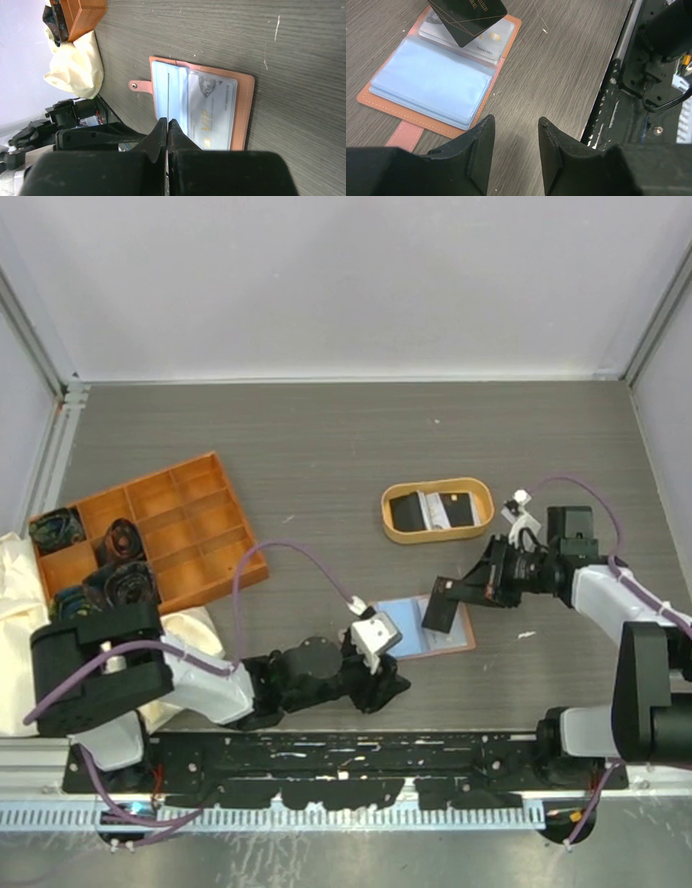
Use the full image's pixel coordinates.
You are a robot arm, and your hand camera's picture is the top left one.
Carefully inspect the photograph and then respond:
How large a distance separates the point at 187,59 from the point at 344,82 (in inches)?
5.34

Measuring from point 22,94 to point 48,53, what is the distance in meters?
0.203

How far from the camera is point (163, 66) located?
9.09 inches

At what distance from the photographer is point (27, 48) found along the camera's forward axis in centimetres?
66.8

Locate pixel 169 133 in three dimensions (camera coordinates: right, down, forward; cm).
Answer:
(-0.1, 2.0, 10.5)

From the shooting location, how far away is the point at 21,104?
28.77 inches

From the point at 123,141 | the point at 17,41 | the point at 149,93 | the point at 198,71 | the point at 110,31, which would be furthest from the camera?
the point at 17,41

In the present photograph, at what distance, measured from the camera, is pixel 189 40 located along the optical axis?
7.67 inches

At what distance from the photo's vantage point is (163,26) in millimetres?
222

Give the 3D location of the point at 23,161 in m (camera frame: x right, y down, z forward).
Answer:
(-0.170, 0.070, 0.202)

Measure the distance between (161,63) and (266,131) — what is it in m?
0.145

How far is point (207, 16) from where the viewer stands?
6.58 inches

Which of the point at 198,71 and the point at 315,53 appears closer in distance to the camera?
the point at 315,53

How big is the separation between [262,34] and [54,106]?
1.852 feet

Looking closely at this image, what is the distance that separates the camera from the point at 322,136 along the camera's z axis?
0.120 m

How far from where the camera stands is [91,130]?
0.264 m

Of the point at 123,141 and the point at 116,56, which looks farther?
the point at 116,56
